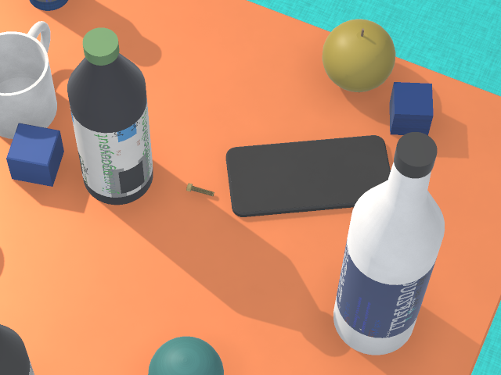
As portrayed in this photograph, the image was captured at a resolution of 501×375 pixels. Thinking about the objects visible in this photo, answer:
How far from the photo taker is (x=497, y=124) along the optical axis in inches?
51.75

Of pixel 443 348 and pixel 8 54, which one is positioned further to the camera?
pixel 8 54

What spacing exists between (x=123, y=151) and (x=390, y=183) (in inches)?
11.75

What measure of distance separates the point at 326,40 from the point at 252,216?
0.659 ft

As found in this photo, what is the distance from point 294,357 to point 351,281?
0.128 m

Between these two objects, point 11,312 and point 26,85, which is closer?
point 11,312

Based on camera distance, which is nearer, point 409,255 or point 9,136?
point 409,255

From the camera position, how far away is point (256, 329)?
3.925 feet

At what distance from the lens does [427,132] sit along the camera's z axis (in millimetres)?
1300

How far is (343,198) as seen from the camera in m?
1.258

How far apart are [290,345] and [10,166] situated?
32.1 centimetres

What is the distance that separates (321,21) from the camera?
2.217 meters

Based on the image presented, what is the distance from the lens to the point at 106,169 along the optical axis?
1201 mm

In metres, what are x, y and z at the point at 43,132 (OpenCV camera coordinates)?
(-0.200, -0.053, 1.249)

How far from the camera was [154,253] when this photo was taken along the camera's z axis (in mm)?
1233

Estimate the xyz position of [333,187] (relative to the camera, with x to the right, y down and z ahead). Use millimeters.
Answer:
(82, 0, 1264)

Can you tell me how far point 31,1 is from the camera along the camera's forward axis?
137.2 cm
